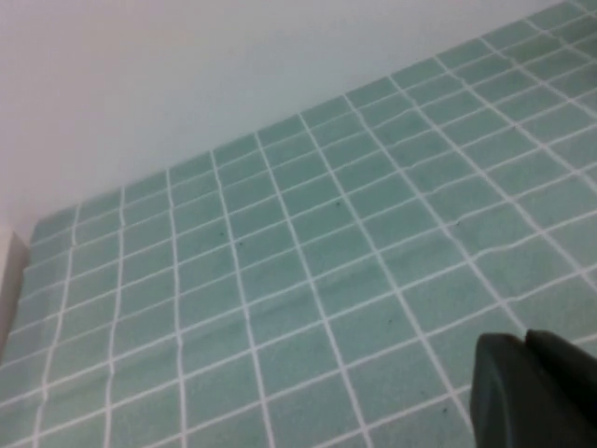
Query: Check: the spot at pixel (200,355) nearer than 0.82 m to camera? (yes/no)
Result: Yes
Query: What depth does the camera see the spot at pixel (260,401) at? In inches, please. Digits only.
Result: 12.0
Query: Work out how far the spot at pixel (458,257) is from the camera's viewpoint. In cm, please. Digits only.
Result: 33.7
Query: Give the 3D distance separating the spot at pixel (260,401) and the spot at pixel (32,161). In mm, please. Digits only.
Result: 329
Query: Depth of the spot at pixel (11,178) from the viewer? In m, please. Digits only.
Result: 0.509
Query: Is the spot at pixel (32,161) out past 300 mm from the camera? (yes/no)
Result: Yes
